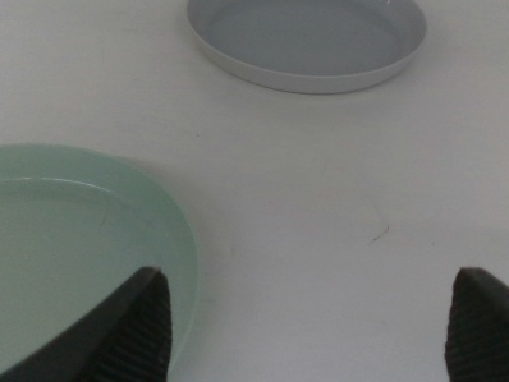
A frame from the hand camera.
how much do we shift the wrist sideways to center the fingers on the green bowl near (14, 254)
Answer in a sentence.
In the left-right direction, the green bowl near (14, 254) is displaced from the claw by 134 mm left.
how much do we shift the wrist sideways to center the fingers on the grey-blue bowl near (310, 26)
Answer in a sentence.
In the left-right direction, the grey-blue bowl near (310, 26) is displaced from the claw by 16 mm right.
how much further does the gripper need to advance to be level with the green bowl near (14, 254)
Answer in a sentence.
Along the gripper's pointing direction, the green bowl near (14, 254) lies ahead of the fingertips by 141 mm.
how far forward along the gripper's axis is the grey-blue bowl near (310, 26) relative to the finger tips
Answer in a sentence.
The grey-blue bowl near (310, 26) lies ahead of the gripper tips, along the gripper axis, by 387 mm.
